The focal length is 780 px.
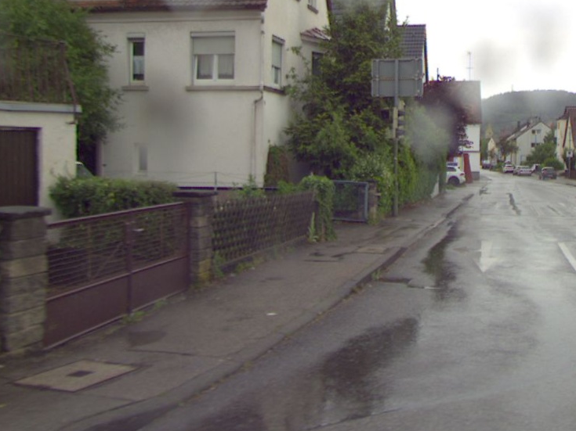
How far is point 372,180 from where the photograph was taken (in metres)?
19.8

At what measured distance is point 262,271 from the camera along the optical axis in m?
10.4

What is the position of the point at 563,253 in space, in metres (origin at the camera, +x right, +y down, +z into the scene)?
(4.83, 0.65, 13.29)

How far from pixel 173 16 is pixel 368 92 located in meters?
6.10

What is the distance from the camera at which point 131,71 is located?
856 inches

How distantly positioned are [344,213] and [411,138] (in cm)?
787

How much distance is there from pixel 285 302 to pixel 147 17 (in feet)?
48.6

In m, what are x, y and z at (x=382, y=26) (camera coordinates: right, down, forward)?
(2.98, -5.75, 24.12)

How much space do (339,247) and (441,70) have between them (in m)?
28.7

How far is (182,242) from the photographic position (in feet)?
30.4

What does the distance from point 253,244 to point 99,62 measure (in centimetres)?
1223

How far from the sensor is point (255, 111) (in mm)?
20637

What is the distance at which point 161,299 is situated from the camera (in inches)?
323

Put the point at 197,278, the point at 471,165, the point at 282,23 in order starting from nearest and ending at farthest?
the point at 197,278, the point at 282,23, the point at 471,165

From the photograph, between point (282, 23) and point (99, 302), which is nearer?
point (99, 302)

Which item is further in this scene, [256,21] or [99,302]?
[256,21]

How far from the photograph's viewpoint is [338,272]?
10.1m

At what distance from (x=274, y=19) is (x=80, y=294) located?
15640 mm

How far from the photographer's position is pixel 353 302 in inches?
342

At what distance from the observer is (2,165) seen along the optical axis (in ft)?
34.3

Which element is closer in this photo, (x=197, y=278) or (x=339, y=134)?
(x=197, y=278)

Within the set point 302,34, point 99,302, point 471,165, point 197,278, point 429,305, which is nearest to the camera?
point 99,302

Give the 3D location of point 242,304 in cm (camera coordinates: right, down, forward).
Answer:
(-46, 89, 819)
